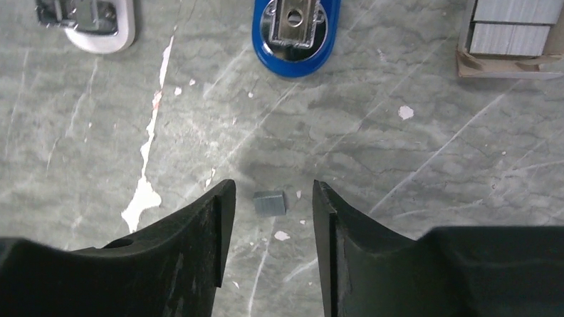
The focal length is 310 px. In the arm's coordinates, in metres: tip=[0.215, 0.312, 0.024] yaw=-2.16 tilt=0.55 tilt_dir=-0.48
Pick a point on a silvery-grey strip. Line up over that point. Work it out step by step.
Silvery-grey strip: at (525, 6)
Spot straight below the gripper: (276, 176)
Gap right in the picture ~ 0.106 m
Gap up in the picture ~ 0.081 m
Picture right, in the arm's axes = (cos(yaw), sin(yaw)) = (cos(-2.16), sin(-2.16)) = (-0.556, -0.831)
Picture up, in the arm's axes = (-sin(yaw), cos(yaw)) = (0.831, -0.556)
Move = gap right * picture right + gap up * picture up = 0.106 * (-0.556, -0.831) + 0.081 * (0.831, -0.556) = (0.008, -0.133) m
Goal = tip + move = (0.215, 0.312) + (0.008, -0.133) = (0.223, 0.179) m
Length of the move = sqrt(0.008**2 + (-0.133)**2) = 0.133 m
Lined up before the move (within 0.02 m)? 0.133 >= 0.02, so no
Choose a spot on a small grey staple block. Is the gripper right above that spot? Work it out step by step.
Small grey staple block: at (270, 207)
Spot straight below the gripper: (276, 176)
Gap right in the picture ~ -0.004 m
Gap up in the picture ~ -0.019 m
Picture right, in the arm's axes = (cos(yaw), sin(yaw)) = (cos(-2.16), sin(-2.16)) = (-0.556, -0.831)
Picture up, in the arm's axes = (-sin(yaw), cos(yaw)) = (0.831, -0.556)
Move = gap right * picture right + gap up * picture up = -0.004 * (-0.556, -0.831) + (-0.019) * (0.831, -0.556) = (-0.014, 0.014) m
Goal = tip + move = (0.215, 0.312) + (-0.014, 0.014) = (0.201, 0.326) m
Length of the move = sqrt((-0.014)**2 + 0.014**2) = 0.01980 m
Lined up (within 0.02 m)? 0.01980 < 0.02, so yes
